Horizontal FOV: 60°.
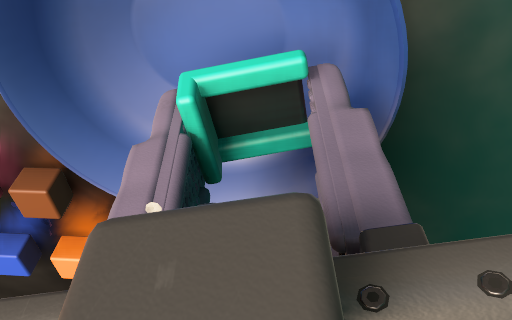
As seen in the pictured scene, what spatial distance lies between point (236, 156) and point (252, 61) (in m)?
0.036

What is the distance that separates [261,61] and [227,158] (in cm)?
3.8

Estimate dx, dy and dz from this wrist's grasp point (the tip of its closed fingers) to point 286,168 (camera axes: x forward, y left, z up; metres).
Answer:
(0.062, -0.016, -0.022)

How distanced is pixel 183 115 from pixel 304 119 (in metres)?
0.044

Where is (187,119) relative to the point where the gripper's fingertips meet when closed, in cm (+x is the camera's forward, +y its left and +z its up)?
(-2.7, 2.0, -0.6)

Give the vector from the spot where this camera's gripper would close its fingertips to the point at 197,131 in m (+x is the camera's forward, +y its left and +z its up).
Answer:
(-0.024, 0.017, -0.009)

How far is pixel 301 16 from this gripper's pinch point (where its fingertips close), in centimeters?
5.7

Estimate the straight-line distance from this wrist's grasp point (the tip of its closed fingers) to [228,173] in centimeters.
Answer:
7.9

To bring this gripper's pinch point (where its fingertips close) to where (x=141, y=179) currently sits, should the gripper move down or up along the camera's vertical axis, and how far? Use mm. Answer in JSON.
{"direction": "down", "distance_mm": 23}

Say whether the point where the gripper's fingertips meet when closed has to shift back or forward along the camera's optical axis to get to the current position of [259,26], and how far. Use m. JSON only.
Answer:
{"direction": "forward", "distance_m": 0.039}

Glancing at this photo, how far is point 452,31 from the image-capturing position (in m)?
0.196

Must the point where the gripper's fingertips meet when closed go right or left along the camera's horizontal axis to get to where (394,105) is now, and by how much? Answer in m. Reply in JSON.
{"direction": "right", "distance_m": 0.053}

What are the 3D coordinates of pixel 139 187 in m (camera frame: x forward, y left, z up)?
(0.113, 0.030, -0.007)

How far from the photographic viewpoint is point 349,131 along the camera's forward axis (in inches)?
4.49

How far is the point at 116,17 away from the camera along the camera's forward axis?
0.646ft

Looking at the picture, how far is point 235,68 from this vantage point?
0.133 m

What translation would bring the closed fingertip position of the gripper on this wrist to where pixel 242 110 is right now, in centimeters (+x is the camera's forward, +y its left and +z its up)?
(-1.0, 0.4, -0.1)

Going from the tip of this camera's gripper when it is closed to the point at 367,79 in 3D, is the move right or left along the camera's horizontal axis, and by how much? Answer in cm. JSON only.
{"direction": "right", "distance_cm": 4.6}

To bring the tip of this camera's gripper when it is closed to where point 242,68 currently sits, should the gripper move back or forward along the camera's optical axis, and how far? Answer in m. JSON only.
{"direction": "back", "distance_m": 0.024}

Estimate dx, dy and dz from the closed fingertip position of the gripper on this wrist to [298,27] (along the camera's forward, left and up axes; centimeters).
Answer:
(3.5, -1.9, 4.0)
